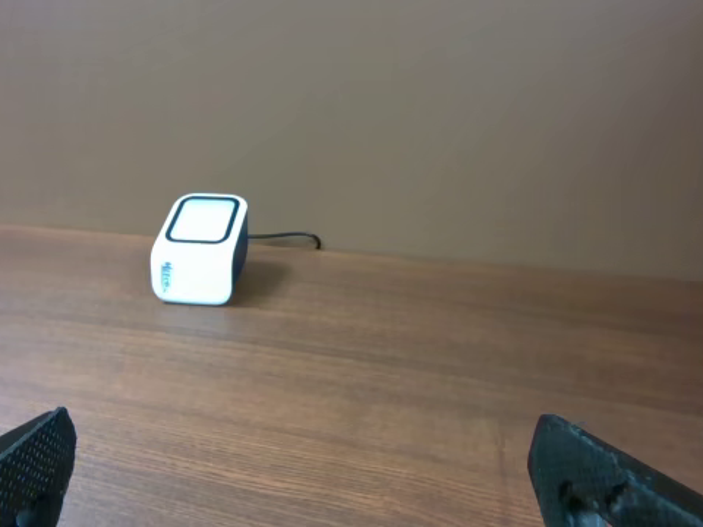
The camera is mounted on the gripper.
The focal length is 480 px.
shallower of point [652, 473] and point [191, 180]:
point [652, 473]
range to point [571, 199]:
585 mm
true distance point [242, 354] to point [507, 236]:
366 mm
nearest to cam (point [242, 354]|point [507, 236]):
point [242, 354]
closer to viewer point [221, 333] vs point [296, 150]:
point [221, 333]
estimated 3D distance, point [191, 180] to point [571, 199]:
478 mm
distance from point [221, 333] to point [296, 150]:
258 mm
